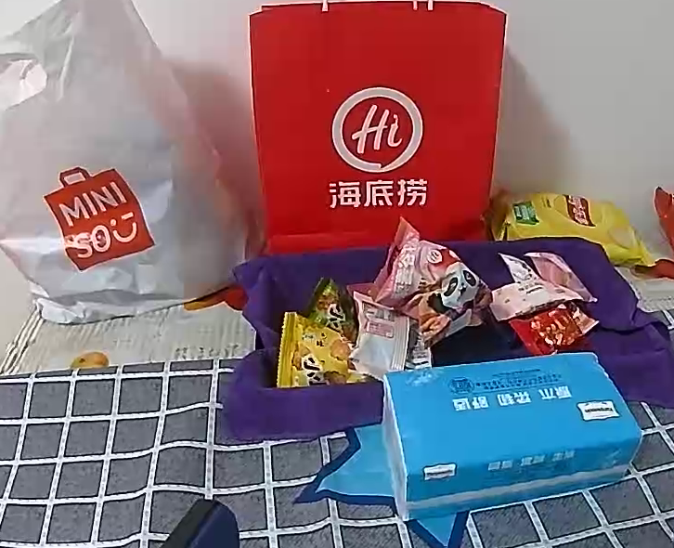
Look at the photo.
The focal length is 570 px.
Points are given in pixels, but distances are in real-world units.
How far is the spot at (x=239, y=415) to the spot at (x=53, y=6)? Roughly 0.347 metres.
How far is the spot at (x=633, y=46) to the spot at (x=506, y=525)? Roughly 0.577 metres.
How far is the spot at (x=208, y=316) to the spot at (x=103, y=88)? Roughly 0.239 metres.
